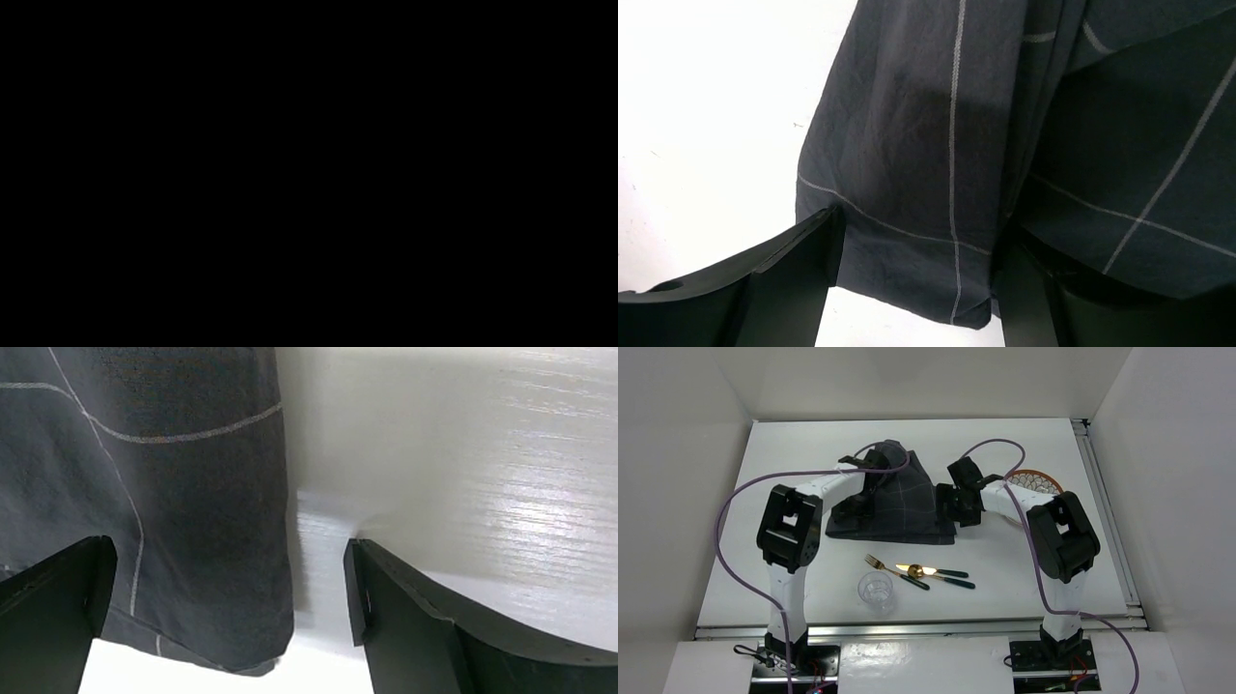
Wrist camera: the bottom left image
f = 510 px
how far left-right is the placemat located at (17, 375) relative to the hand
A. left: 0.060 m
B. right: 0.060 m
A. left: 0.060 m

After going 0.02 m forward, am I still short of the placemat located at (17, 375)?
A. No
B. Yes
B. Yes

